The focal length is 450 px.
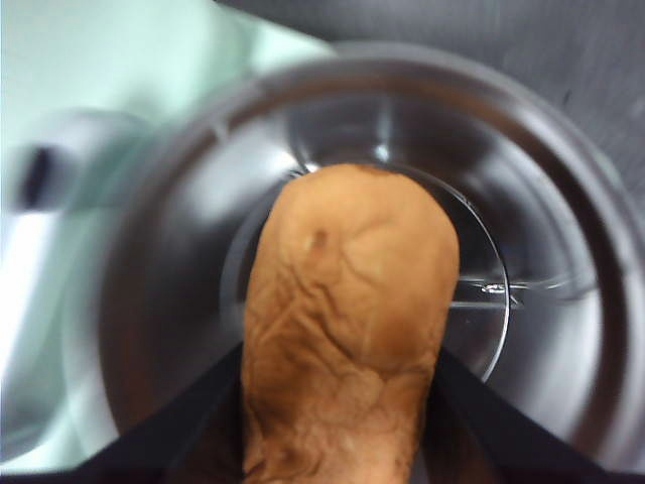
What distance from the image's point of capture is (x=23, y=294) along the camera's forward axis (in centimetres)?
15.5

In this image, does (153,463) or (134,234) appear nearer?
(153,463)

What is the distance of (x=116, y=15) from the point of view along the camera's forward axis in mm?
172

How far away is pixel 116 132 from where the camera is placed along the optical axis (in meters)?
0.159

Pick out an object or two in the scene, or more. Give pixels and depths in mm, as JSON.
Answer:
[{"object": "orange-brown potato", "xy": [347, 323], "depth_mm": 84}]

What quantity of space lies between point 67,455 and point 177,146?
0.504 feet

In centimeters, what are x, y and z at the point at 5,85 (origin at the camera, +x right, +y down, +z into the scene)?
(-12.6, -6.0, 17.6)

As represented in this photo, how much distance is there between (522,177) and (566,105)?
12.2 centimetres

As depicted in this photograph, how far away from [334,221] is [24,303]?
12.9 centimetres

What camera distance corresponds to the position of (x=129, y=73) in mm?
170

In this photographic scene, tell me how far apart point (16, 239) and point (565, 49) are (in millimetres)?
267

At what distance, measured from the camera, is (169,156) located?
143mm

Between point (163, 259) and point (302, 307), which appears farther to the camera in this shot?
point (163, 259)

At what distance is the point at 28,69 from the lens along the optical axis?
0.174 meters

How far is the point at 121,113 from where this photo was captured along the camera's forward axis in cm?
17.0

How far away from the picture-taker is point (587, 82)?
24.3 centimetres

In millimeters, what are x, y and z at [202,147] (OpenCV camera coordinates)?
(-41, -29, 144)

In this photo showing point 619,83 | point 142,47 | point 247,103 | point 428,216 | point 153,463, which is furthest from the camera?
point 619,83
